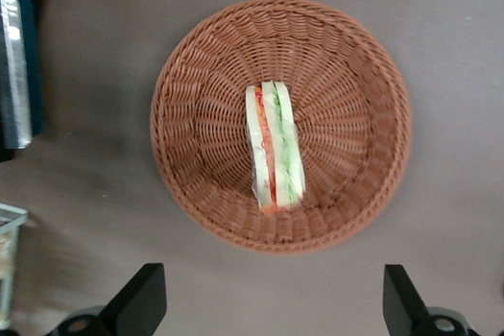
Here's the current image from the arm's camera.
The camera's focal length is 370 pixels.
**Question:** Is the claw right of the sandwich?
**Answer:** Yes

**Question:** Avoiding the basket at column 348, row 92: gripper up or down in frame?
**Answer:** down

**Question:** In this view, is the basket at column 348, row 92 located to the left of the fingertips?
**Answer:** No

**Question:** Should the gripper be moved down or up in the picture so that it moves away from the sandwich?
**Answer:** down

